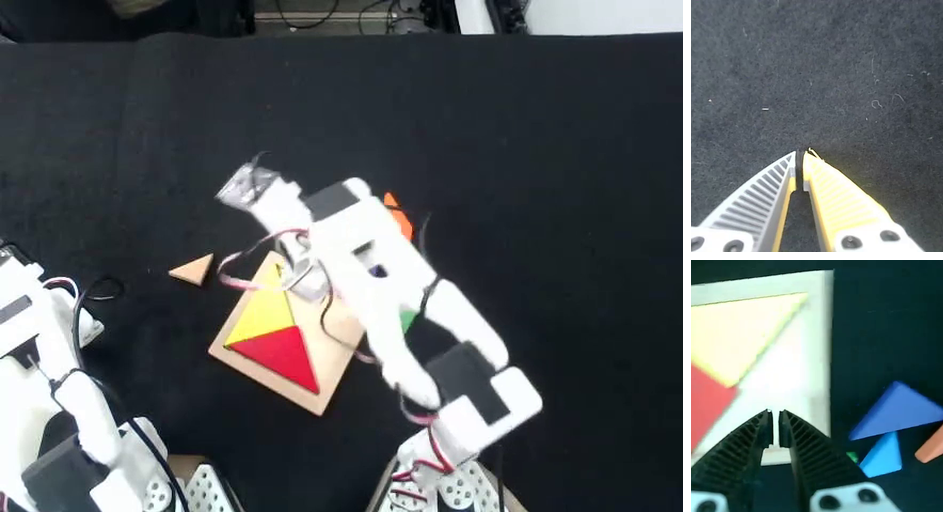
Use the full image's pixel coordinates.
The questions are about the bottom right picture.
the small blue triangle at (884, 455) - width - 3 cm
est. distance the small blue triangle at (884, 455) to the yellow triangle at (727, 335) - 14 cm
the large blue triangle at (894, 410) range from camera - 16 cm
